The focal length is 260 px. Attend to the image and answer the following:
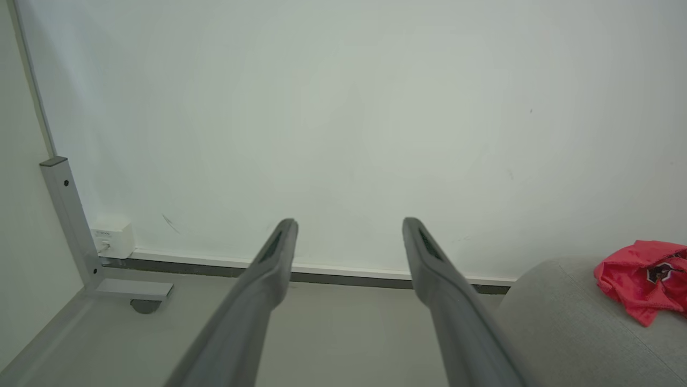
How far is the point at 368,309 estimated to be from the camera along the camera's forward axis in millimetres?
774

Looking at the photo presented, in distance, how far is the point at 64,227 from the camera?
1.665 ft

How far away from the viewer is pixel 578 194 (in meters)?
0.75

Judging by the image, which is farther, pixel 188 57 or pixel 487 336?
pixel 188 57

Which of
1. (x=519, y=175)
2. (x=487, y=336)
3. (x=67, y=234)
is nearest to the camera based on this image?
(x=487, y=336)

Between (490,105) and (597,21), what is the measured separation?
284mm

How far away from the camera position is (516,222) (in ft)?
2.56

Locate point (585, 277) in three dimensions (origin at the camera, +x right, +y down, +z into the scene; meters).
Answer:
(0.484, 0.143, 0.502)

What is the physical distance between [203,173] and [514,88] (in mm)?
777

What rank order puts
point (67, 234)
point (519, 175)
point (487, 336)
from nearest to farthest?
point (487, 336) → point (67, 234) → point (519, 175)

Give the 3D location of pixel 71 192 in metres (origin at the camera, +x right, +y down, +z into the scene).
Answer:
(-0.544, -0.028, 0.497)

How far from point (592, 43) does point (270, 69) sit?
0.73 metres

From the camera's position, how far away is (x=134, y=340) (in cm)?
57.8

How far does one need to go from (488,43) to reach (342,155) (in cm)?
40.4

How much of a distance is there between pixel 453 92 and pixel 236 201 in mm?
599

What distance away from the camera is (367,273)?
2.683 feet

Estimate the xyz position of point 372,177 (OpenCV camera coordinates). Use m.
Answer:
(0.075, -0.074, 0.682)

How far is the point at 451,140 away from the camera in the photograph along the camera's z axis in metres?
0.65

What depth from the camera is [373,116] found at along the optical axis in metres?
0.61

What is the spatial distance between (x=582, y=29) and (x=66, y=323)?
52.90 inches

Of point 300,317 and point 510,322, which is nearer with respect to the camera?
point 510,322

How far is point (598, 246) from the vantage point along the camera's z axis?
85.2cm

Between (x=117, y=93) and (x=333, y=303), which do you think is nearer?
(x=117, y=93)
